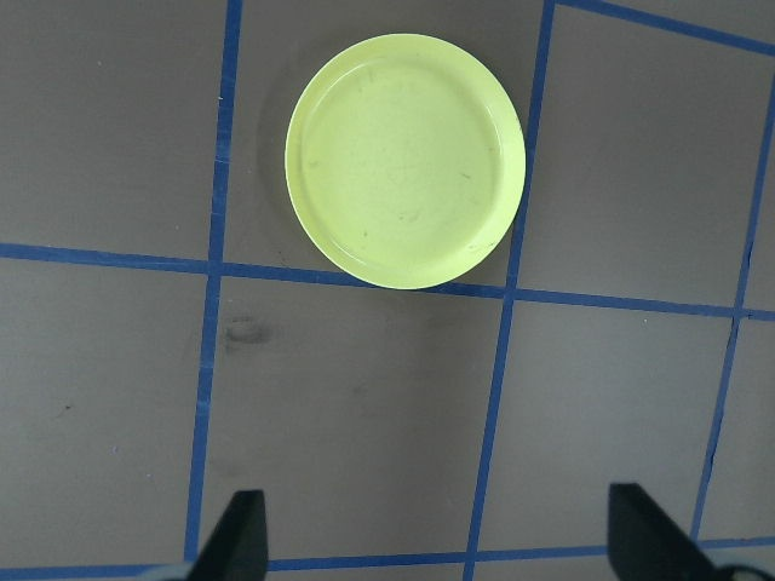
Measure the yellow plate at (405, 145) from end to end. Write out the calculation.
Real size ≈ 18.6 cm
Endpoints: (405, 34), (405, 287)
Apparent size = 287 - 34 = 253 px
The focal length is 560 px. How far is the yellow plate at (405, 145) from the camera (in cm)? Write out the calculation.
Distance = focal length · real size / apparent size = 560 · 18.6 / 253 = 41.2 cm
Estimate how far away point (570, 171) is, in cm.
46.7
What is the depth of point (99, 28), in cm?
36.9
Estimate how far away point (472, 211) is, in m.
0.45
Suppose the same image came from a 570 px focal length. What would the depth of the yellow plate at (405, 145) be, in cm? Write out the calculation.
Distance = focal length · real size / apparent size = 570 · 18.6 / 253 = 41.9 cm
